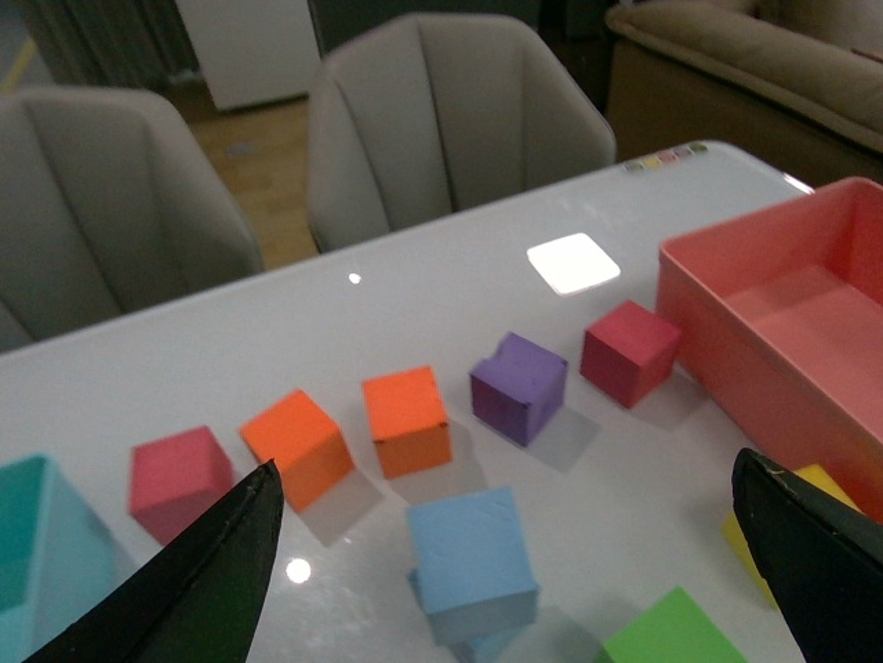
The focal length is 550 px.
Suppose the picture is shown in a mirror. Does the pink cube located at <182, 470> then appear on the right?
yes
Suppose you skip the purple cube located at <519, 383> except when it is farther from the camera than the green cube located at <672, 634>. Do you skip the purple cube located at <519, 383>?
no
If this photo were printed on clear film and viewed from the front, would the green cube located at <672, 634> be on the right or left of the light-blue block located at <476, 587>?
right
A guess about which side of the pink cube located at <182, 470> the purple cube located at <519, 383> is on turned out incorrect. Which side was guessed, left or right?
left
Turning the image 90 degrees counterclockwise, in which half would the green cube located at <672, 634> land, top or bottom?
top
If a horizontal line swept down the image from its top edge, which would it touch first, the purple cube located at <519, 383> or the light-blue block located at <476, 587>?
the purple cube
